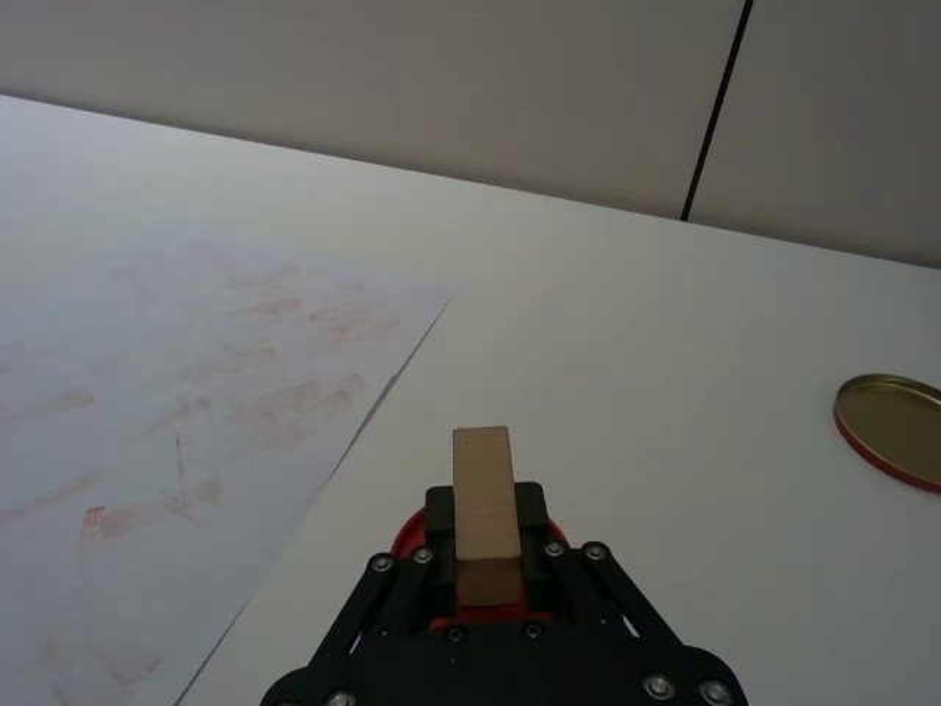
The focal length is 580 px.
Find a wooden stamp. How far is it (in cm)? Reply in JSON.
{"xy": [484, 508], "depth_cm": 16.7}
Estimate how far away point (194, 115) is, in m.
0.48
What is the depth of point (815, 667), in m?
0.19
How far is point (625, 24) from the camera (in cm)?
33.8
